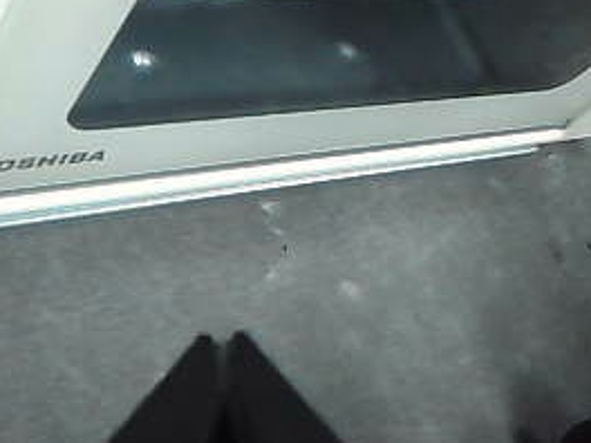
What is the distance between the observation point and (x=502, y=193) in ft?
1.575

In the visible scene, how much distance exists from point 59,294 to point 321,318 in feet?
0.338

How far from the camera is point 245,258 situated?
38.8 cm

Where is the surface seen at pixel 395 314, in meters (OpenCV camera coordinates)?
(0.039, 0.036, 0.412)

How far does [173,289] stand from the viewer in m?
0.365

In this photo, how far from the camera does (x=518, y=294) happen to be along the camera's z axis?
0.453m

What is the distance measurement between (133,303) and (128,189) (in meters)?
0.044

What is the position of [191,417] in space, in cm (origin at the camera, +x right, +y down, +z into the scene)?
(-1.0, 1.9, 10.0)

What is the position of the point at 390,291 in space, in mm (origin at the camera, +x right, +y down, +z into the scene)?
(38, 28, 416)

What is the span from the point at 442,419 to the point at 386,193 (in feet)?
0.322

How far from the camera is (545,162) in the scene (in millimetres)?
507

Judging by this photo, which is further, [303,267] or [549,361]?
[549,361]

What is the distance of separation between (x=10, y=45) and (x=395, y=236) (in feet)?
0.768

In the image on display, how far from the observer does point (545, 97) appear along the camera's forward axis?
0.420m

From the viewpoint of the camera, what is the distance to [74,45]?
0.797ft

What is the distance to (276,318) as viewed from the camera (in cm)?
38.2

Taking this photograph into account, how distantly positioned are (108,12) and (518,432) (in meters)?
0.257

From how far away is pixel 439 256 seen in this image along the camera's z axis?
440mm

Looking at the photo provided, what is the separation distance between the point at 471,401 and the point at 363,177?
0.101 meters
